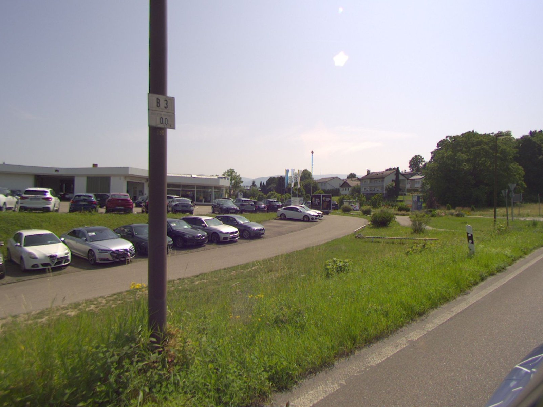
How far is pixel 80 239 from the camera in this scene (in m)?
15.9

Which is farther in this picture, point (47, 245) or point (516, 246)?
point (47, 245)

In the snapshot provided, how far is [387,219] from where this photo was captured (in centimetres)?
2821

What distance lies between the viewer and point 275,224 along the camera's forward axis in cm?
3043

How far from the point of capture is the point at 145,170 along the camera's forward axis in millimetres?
51549

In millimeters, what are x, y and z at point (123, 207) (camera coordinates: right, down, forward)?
(-10632, 298, 23692)

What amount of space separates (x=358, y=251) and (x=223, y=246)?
780 cm

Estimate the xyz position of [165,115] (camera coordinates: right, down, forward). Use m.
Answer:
(-0.85, -0.68, 2.66)

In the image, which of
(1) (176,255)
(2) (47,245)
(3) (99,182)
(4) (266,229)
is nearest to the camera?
(2) (47,245)

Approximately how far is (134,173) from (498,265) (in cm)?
4913

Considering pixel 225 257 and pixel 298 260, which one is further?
pixel 225 257

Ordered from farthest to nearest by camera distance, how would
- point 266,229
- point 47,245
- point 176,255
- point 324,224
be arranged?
point 324,224, point 266,229, point 176,255, point 47,245

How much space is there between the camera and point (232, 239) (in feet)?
73.2

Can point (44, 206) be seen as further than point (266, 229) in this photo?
No

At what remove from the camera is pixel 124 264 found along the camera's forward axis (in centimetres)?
1525

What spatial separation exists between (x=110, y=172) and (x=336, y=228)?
36.6 metres

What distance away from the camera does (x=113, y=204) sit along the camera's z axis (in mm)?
23398

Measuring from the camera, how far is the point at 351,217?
38.7 m

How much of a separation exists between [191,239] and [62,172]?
4444cm

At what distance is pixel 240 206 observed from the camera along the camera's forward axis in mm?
35489

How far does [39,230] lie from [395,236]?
20298mm

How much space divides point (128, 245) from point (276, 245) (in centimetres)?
826

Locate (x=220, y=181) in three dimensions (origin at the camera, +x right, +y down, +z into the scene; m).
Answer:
(-8.98, -3.63, 58.44)
